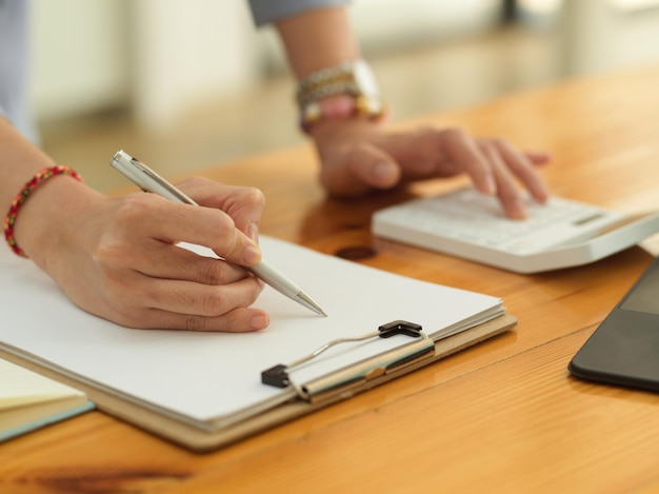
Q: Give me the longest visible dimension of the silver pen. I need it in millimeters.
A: 128 millimeters.
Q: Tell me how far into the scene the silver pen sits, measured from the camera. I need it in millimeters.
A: 776 millimeters.
